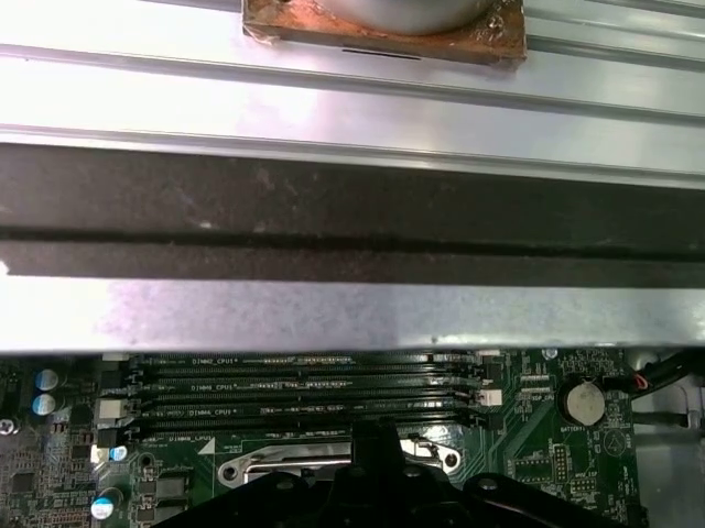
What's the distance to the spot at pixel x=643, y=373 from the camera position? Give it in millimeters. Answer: About 229 millimeters.
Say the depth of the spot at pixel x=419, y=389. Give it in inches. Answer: Roughly 7.5 inches from the viewpoint.
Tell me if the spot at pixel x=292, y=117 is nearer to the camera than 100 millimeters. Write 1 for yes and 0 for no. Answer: 0
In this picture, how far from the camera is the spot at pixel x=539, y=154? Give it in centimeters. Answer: Approximately 24.9 centimeters.
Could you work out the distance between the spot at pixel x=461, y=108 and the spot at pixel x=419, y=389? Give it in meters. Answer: Somewhere around 0.156 meters.
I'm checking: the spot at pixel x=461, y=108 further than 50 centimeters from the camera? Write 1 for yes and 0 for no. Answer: 0
